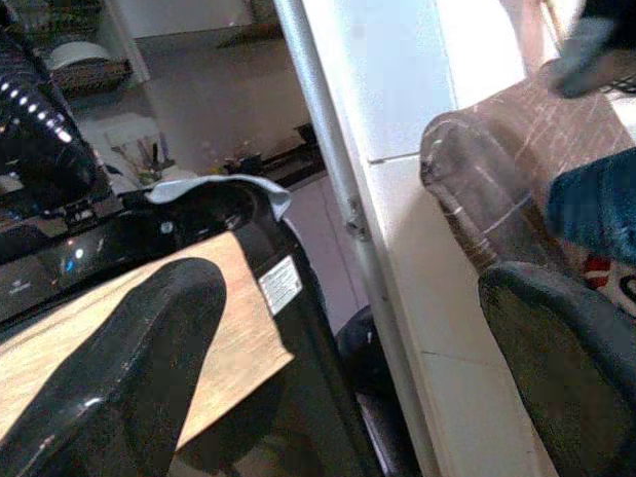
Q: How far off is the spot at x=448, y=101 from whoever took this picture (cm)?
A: 38.9
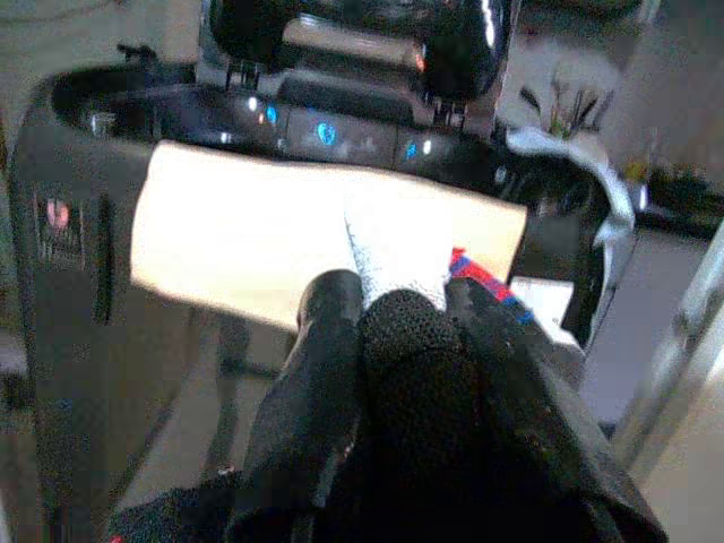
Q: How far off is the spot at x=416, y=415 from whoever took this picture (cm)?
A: 6.4
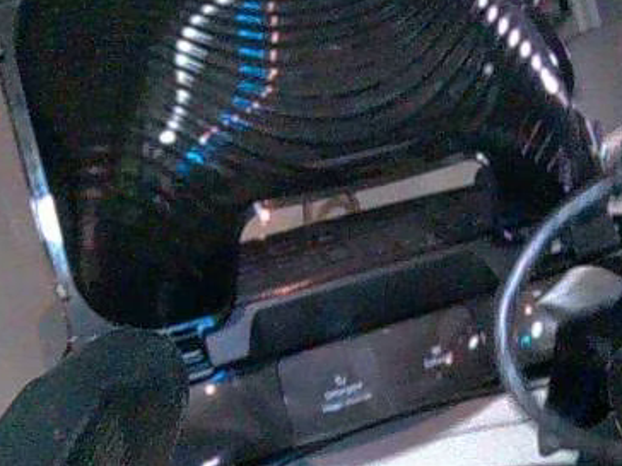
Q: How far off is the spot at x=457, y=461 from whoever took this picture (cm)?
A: 53.5
